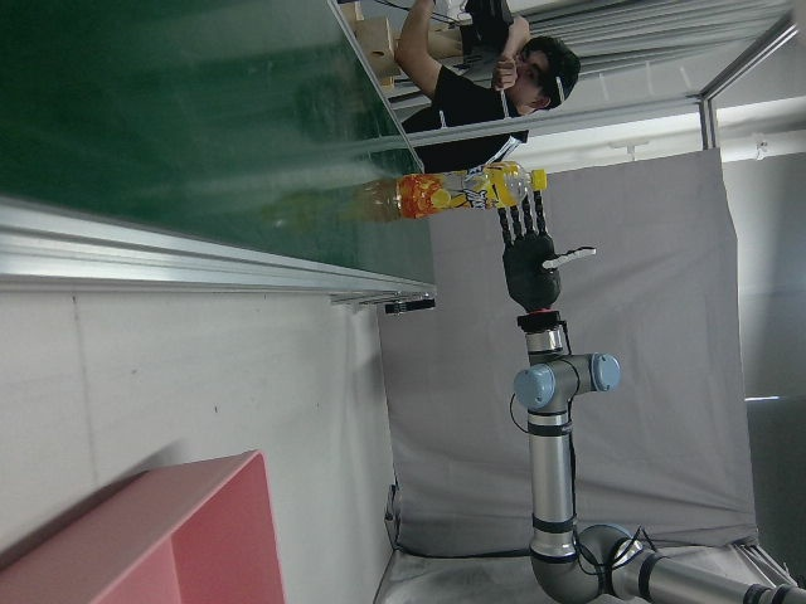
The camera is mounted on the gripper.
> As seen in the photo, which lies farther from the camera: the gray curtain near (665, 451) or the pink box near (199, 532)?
The gray curtain
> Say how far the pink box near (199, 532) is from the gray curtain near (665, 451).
132.7 cm
